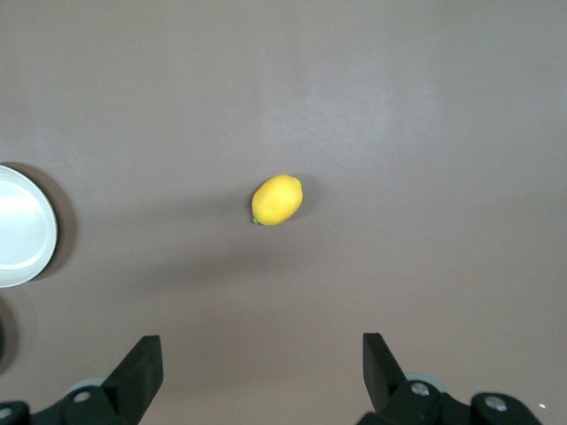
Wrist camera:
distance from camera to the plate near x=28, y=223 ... 55.7 cm
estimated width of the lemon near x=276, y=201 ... 7.3 cm
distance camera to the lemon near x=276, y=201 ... 50.0 cm
